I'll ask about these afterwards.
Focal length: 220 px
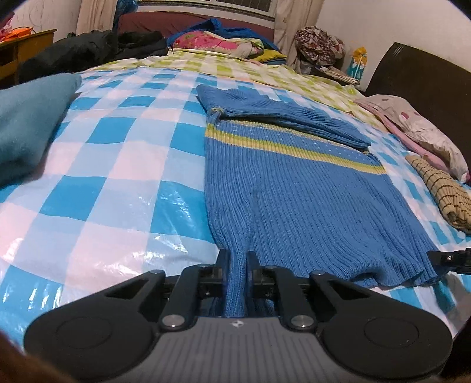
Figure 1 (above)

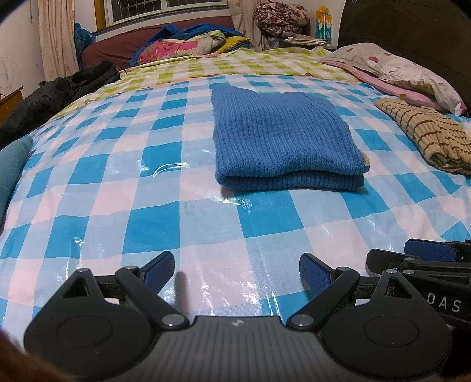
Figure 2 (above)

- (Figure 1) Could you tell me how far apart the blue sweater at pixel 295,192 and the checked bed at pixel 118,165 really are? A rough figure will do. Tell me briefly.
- roughly 19 cm
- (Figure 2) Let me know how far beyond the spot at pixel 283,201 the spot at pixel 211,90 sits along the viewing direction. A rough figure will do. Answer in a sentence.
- Depth difference is 28 cm.
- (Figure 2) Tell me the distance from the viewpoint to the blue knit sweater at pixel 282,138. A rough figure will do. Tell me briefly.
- 24 cm, roughly.
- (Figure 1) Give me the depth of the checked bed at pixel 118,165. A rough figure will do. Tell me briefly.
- Estimated at 20 cm.
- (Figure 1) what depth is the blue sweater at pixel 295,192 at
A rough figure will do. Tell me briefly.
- Estimated at 24 cm.
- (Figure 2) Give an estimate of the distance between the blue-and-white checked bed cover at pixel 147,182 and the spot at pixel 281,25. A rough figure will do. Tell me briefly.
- Around 212 cm.
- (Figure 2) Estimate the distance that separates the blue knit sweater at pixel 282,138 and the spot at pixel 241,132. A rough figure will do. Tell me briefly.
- About 5 cm apart.
